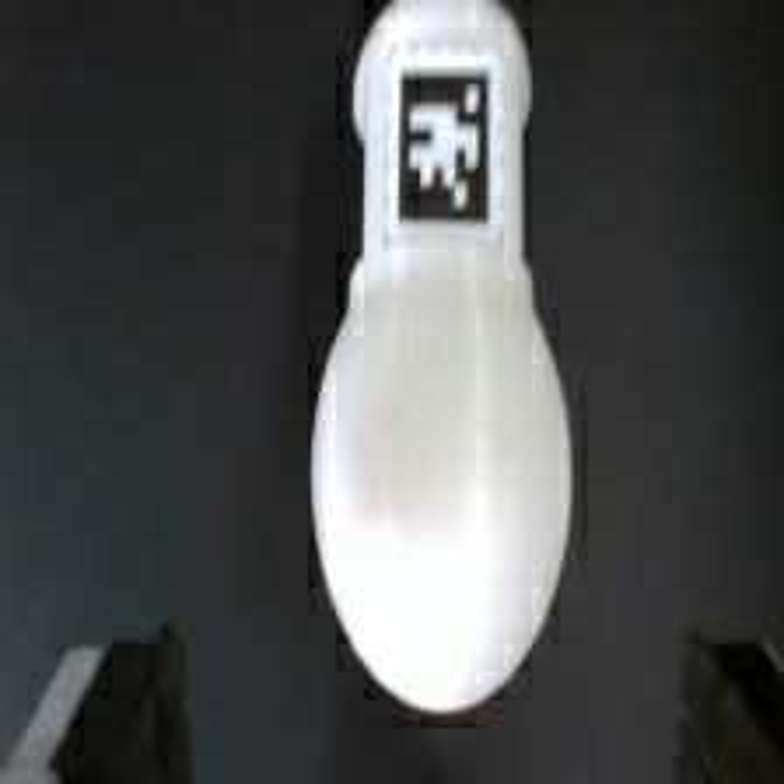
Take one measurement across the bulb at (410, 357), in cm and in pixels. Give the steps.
Real size: about 4.5 cm
Opposite edges: (330, 357), (551, 357)
Size in the image = 551 - 330 = 221 px
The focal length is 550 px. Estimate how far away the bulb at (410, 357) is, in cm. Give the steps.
Distance from the camera = focal length * real size / size in the image = 550 * 4.5 / 221 = 11.2 cm
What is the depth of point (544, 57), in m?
0.162
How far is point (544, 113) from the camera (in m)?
0.162
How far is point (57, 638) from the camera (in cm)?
15.7
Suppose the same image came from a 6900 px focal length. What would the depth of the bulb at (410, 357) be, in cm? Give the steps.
Distance from the camera = focal length * real size / size in the image = 6900 * 4.5 / 221 = 140.5 cm
